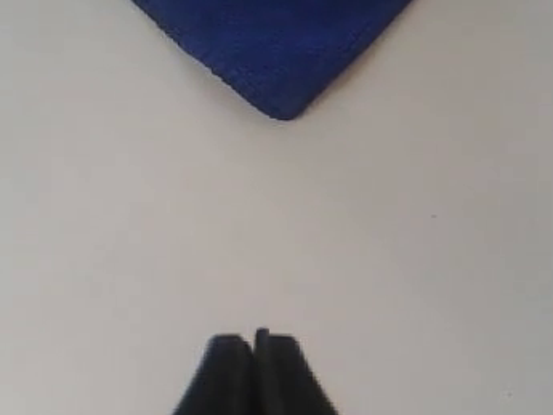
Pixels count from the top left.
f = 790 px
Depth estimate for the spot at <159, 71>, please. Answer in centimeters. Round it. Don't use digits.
thirty centimetres

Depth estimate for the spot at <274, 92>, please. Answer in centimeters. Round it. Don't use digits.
thirty centimetres

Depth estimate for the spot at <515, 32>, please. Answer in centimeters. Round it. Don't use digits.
thirty centimetres

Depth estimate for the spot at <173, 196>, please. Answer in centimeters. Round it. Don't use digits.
thirty centimetres

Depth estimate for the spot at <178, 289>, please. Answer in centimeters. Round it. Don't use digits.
twenty-nine centimetres

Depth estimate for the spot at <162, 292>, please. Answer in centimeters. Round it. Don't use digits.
twenty-nine centimetres

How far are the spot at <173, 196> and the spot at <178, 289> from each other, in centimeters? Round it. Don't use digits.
four centimetres

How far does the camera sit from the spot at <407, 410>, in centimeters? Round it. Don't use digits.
twenty-nine centimetres

